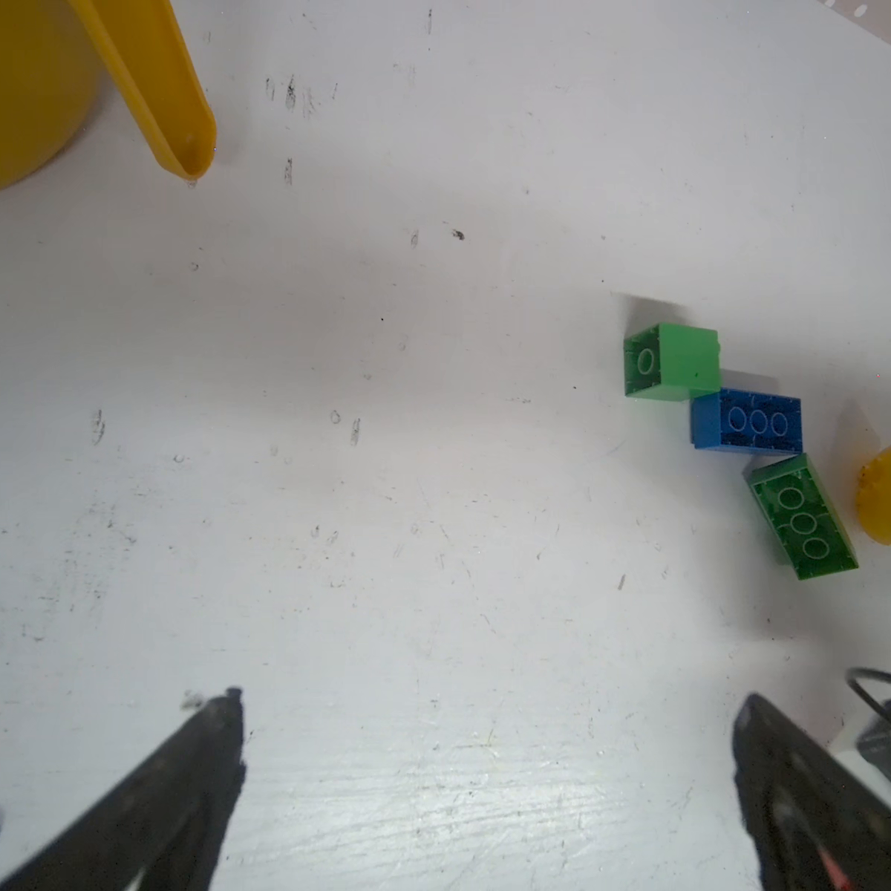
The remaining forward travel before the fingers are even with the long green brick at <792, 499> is 18 centimeters.
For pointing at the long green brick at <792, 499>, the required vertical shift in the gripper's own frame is down.
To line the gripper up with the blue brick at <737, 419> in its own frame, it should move 15 centimeters to the right and 3 centimeters down.
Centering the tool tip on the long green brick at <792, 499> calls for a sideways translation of 18 centimeters to the right.
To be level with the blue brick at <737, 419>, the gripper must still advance 20 centimeters.
